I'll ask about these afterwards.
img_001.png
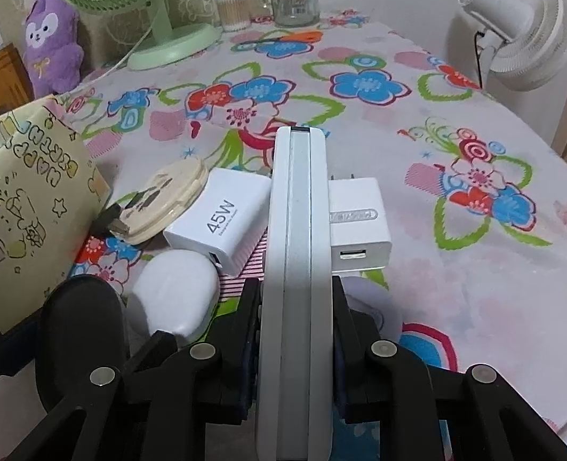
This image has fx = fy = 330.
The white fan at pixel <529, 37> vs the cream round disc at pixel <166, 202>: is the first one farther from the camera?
yep

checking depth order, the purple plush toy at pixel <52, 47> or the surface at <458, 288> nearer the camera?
surface at <458, 288>

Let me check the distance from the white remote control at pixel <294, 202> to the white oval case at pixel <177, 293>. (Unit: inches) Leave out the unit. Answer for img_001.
3.2

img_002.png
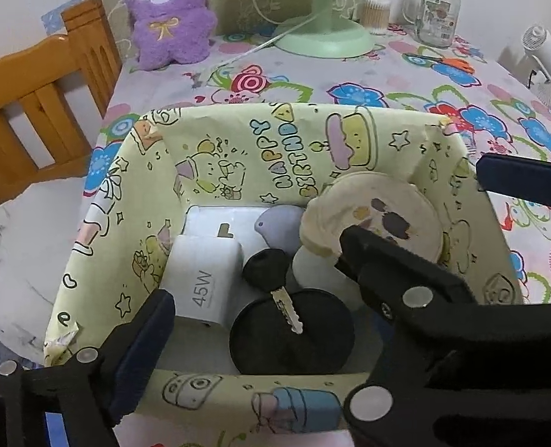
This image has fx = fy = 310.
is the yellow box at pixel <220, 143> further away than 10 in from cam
nope

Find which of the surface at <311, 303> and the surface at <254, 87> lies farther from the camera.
surface at <254, 87>

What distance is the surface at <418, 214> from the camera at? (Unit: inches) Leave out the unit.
6.3

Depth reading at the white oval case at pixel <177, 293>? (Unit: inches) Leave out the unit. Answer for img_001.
6.0

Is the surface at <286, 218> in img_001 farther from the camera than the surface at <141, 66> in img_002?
nope

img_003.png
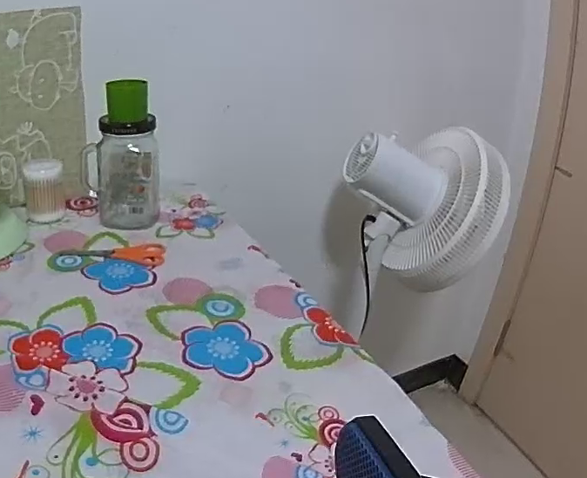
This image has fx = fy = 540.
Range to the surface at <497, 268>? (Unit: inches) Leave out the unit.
54.7

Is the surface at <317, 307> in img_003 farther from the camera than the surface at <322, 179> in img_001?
yep

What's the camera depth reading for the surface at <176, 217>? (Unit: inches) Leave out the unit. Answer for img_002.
8.3

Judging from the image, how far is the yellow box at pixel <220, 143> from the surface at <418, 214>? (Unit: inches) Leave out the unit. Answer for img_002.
4.9

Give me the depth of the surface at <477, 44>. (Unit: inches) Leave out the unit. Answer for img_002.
23.3

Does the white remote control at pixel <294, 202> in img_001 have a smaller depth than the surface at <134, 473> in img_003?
yep

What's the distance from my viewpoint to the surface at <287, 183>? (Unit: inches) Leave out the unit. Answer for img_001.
4.5

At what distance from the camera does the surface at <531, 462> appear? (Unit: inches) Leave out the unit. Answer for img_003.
52.0

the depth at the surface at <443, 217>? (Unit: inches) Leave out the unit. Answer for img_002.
6.1

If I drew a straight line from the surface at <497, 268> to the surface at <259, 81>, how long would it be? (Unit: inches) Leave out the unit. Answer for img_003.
34.8

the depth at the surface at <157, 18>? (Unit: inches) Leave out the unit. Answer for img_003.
27.7

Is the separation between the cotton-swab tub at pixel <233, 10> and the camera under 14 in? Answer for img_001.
nope

